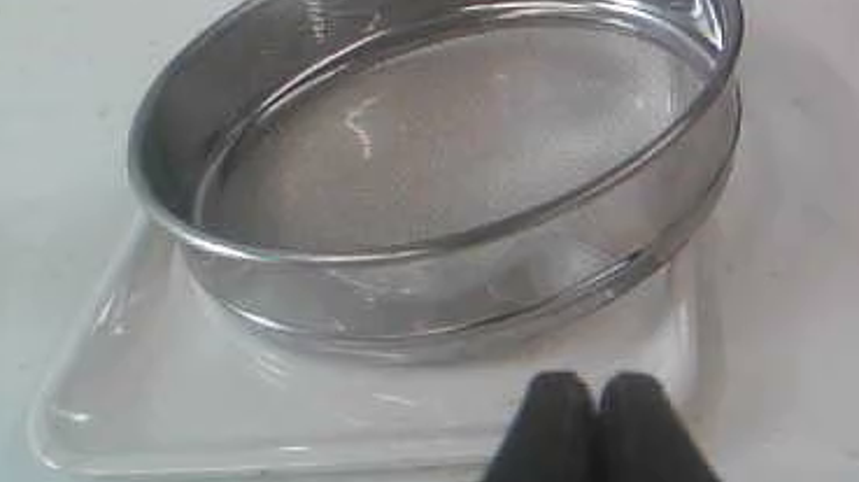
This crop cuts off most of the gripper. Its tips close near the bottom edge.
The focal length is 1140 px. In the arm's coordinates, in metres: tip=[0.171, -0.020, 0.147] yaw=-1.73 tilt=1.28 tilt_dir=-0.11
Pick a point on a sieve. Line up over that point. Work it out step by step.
Sieve: pixel (443, 124)
Going straight down, the gripper lands: below the image
Offset right in the image: about -0.070 m
Offset up in the image: about 0.289 m
Image right, in the arm's axes = (cos(yaw), sin(yaw)) = (cos(-1.73), sin(-1.73)) = (-0.159, -0.987)
Image up, in the arm's axes = (-sin(yaw), cos(yaw)) = (0.987, -0.159)
Move = offset right * image right + offset up * image up = -0.070 * (-0.159, -0.987) + 0.289 * (0.987, -0.159) = (0.296, 0.023) m
New position = tip + move = (0.171, -0.020) + (0.296, 0.023) = (0.467, 0.003) m
Length of the move = sqrt(0.296^2 + 0.023^2) = 0.297 m
Lined up before moving (within 0.02 m)? 0.297 >= 0.02, so no
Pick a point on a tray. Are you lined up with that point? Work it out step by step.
Tray: pixel (157, 387)
Going straight down, the gripper lands: below the image
Offset right in the image: about -0.149 m
Offset up in the image: about 0.167 m
Image right, in the arm's axes = (cos(yaw), sin(yaw)) = (cos(-1.73), sin(-1.73)) = (-0.159, -0.987)
Image up, in the arm's axes = (-sin(yaw), cos(yaw)) = (0.987, -0.159)
Move = offset right * image right + offset up * image up = -0.149 * (-0.159, -0.987) + 0.167 * (0.987, -0.159) = (0.189, 0.121) m
New position = tip + move = (0.171, -0.020) + (0.189, 0.121) = (0.360, 0.101) m
Length of the move = sqrt(0.189^2 + 0.121^2) = 0.224 m
Lined up (within 0.02 m)? 0.224 >= 0.02, so no
